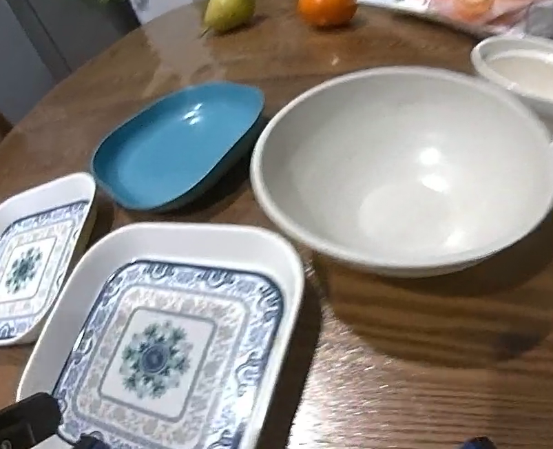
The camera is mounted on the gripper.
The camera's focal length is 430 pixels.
<question>How far does pixel [91, 89] lie from the point of view of this shot (millimetres)?</question>
<answer>Approximately 516 mm</answer>
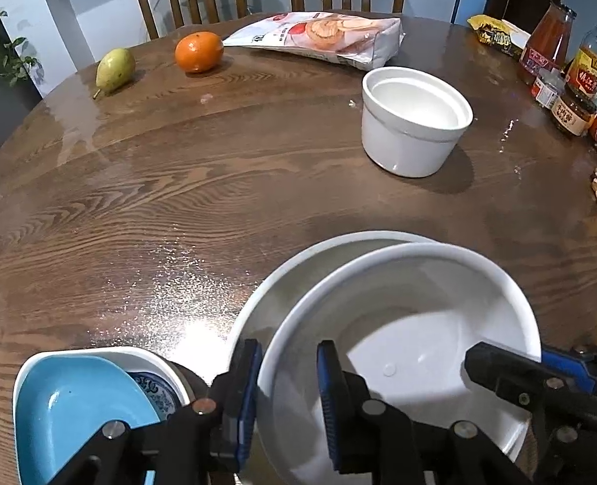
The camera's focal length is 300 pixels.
<question>How far does pixel [370, 175] lie from the point of view of this shot (millimetres)?</question>
<answer>Approximately 235 mm</answer>
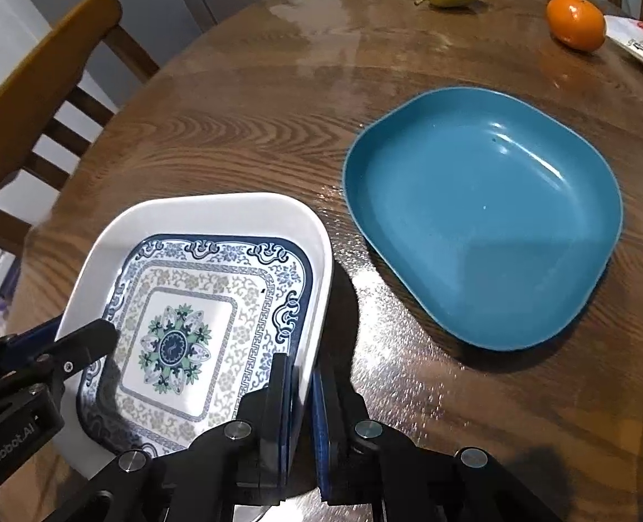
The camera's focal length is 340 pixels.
<question>How far does pixel [431, 33] lie from the point of view of this shot (millimetres)?</question>
<answer>Approximately 248 mm</answer>
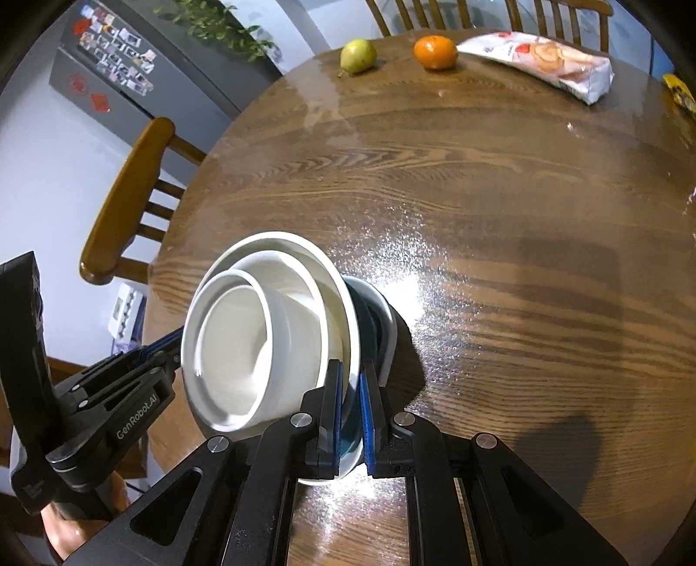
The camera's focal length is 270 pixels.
<question>How far does pixel [328, 476] lie from the point of view of this shot (millimetres)?</question>
<answer>Approximately 67 mm</answer>
